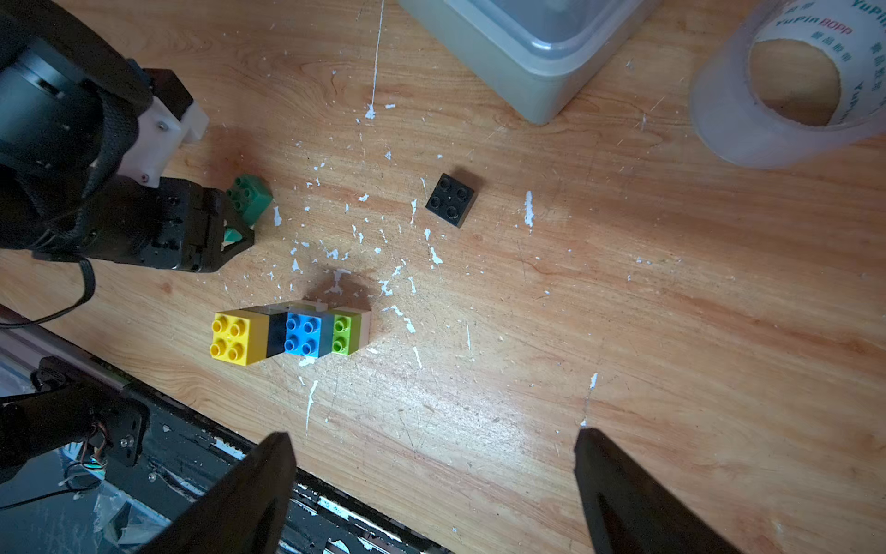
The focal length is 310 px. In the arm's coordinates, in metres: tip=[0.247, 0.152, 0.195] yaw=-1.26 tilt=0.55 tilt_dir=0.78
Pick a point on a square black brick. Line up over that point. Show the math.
Square black brick: at (450, 201)
Where the gripper would land: (491, 336)
Gap right in the picture: about -0.032 m
Gap up in the picture: about 0.108 m
Picture right, in the arm's axes = (cos(yaw), sin(yaw)) = (cos(-1.26), sin(-1.26)) = (0.306, -0.952)
Picture up, in the arm's axes = (-sin(yaw), cos(yaw)) = (0.952, 0.306)
Move = gap right * picture right + gap up * picture up = -0.032 * (0.306, -0.952) + 0.108 * (0.952, 0.306) = (0.093, 0.064) m
New position = tip + move = (0.247, 0.152) + (0.093, 0.064) = (0.340, 0.216) m
Distance to move = sqrt(0.093^2 + 0.064^2) = 0.113 m
Lined up before moving (within 0.02 m)? 0.113 >= 0.02, so no
